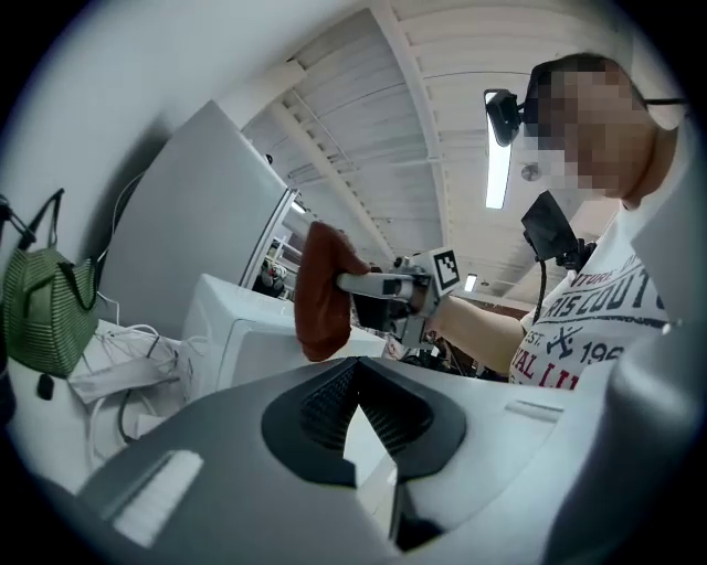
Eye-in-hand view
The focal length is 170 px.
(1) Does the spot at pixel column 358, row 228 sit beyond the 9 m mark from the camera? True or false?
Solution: False
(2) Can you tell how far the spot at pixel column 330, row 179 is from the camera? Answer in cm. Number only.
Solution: 232.9
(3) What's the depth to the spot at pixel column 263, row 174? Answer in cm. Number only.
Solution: 58.4
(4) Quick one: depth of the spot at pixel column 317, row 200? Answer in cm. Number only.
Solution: 327.0
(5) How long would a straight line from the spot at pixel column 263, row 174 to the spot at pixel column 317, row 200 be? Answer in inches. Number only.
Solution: 117.1
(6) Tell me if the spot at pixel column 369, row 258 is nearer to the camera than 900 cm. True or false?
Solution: True
